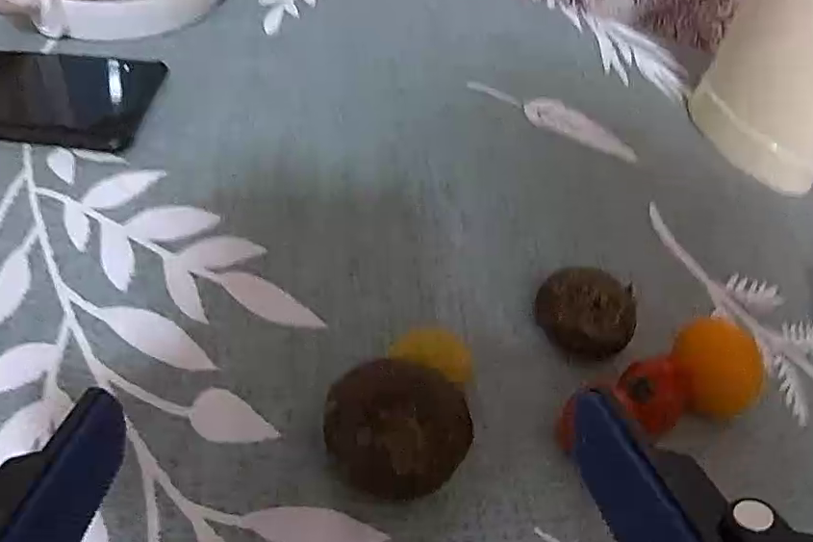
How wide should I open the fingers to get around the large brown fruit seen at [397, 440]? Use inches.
1.7 inches
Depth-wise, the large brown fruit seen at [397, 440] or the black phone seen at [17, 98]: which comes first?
The large brown fruit
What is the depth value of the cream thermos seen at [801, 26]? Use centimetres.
28.9 centimetres
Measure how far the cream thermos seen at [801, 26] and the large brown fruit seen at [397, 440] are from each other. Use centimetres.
37.3 centimetres
